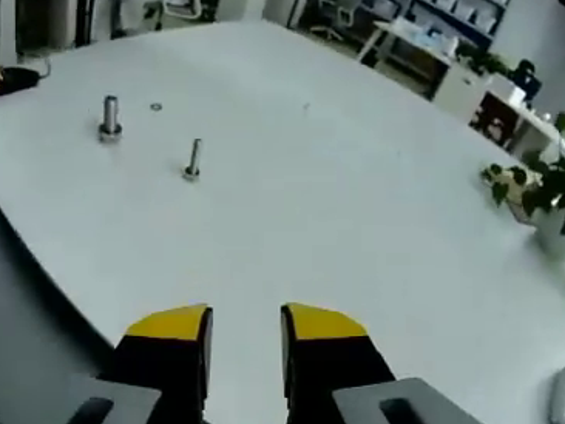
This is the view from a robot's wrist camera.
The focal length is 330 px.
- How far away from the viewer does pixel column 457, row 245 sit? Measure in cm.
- Approximately 50.8 cm.
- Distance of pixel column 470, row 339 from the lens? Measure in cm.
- The camera is 37.2 cm from pixel column 470, row 339.
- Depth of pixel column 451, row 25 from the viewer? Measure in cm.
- 394.7 cm, roughly.
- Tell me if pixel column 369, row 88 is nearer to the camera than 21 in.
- no
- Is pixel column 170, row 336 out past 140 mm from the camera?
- no
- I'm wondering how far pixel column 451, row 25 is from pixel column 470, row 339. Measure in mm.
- Just about 5219 mm.
